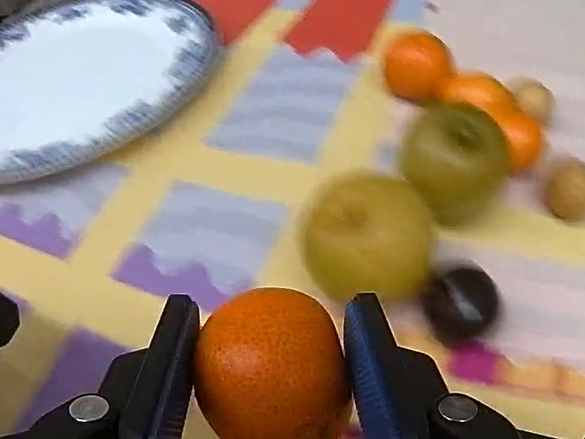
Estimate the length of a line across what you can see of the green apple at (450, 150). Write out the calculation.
Real size ≈ 4.4 cm
Opposite edges: (422, 112), (488, 201)
Size in pixels = √((488 − 422)² + (201 − 112)²) = 111 px
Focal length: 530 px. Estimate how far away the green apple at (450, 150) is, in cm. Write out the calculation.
Distance = focal length × real size ÷ size in pixels = 530 × 4.4 ÷ 111 = 21.0 cm
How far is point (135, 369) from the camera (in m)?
0.09
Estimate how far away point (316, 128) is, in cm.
27.4
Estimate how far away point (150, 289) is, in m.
0.21
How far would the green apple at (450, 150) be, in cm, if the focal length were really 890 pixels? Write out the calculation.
Distance = focal length × real size ÷ size in pixels = 890 × 4.4 ÷ 111 = 35.3 cm
